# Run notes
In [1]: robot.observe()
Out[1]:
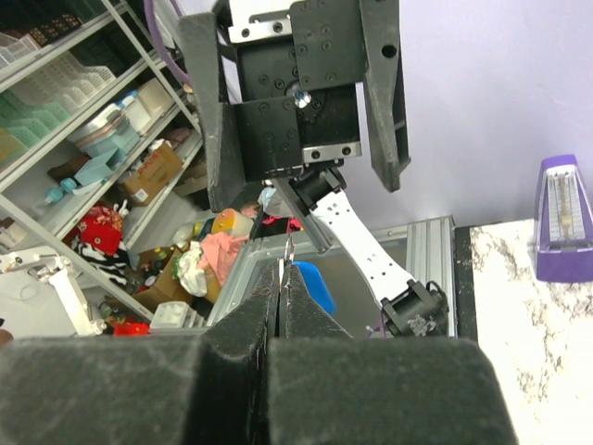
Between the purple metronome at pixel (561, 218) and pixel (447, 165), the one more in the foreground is the purple metronome at pixel (561, 218).
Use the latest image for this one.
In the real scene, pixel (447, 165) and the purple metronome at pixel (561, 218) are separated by 0.22 metres, point to point.
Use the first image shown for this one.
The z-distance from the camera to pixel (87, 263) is 1.78 metres.
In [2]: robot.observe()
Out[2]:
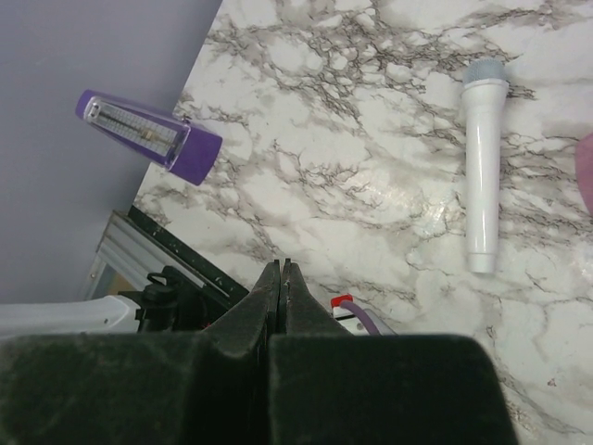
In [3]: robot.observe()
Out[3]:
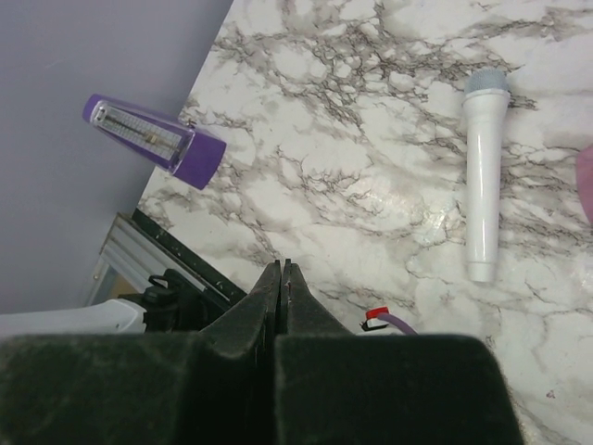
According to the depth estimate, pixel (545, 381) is 0.36 metres from the camera.
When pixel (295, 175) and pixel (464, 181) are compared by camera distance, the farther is pixel (295, 175).
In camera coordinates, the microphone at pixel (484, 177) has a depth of 0.39 metres.
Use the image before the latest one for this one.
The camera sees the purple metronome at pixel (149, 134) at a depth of 0.53 metres.
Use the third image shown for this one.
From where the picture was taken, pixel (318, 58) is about 0.56 metres away.
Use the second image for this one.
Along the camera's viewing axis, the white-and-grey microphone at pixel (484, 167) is 0.39 metres out.
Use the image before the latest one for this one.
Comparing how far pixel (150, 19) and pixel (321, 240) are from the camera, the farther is pixel (150, 19).
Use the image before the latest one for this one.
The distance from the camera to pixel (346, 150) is 0.50 metres.
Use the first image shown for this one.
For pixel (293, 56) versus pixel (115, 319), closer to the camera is pixel (293, 56).
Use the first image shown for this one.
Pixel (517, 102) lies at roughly 0.57 metres from the camera.
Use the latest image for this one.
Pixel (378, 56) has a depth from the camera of 0.51 metres.
